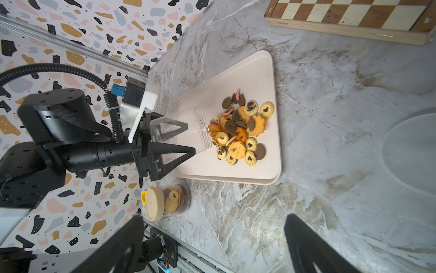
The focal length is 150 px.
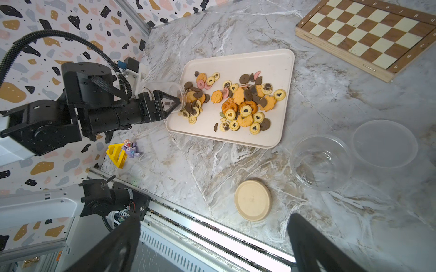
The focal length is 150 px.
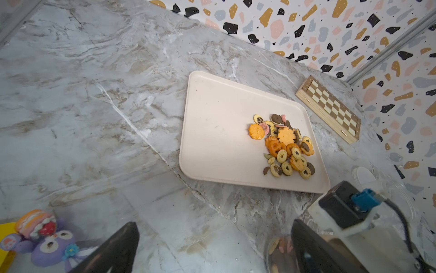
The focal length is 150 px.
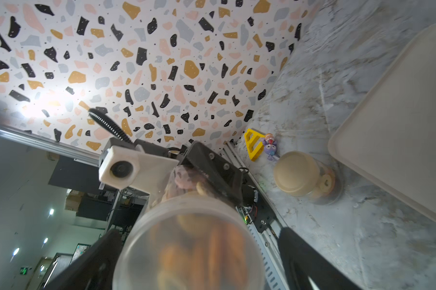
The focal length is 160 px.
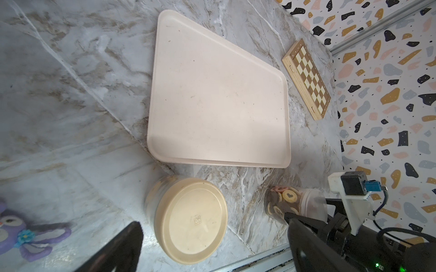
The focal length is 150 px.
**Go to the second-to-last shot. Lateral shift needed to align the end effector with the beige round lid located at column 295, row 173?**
180 millimeters right

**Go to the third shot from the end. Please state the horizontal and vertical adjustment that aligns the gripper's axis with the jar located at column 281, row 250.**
106 millimeters right / 169 millimeters down

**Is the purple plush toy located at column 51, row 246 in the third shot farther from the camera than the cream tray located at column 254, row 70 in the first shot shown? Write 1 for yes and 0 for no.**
0

